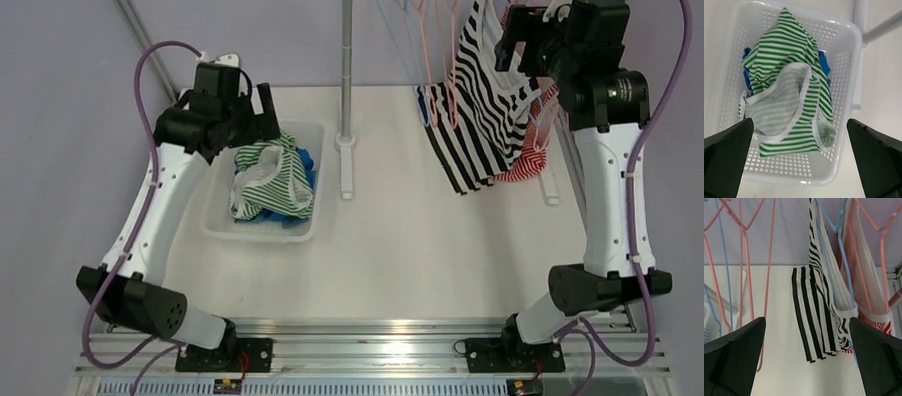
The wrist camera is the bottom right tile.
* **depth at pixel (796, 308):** 25 inches
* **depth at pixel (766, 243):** 24 inches
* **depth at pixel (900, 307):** 24 inches
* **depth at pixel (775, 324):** 24 inches
